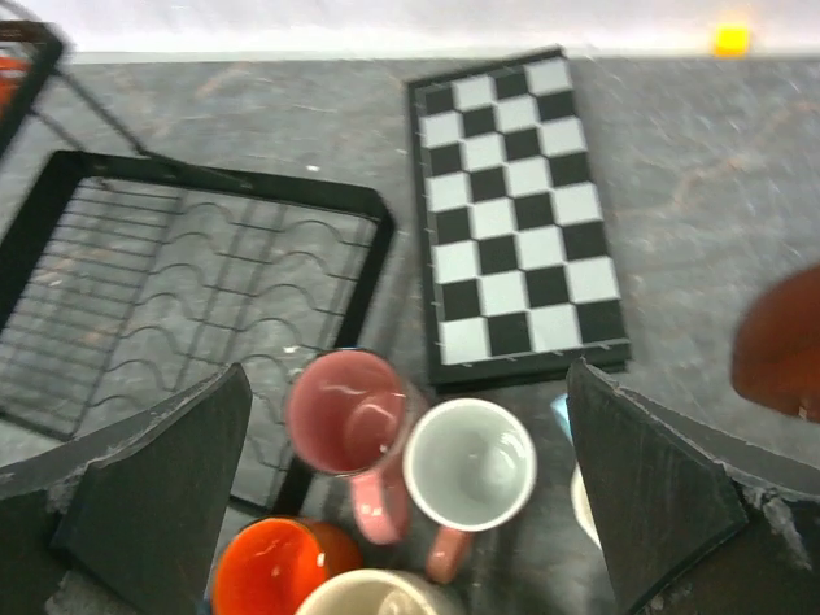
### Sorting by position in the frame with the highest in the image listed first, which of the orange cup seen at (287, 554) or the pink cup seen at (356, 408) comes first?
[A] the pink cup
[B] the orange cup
[A]

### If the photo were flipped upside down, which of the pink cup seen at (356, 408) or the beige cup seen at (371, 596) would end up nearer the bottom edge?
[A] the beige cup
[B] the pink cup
[B]

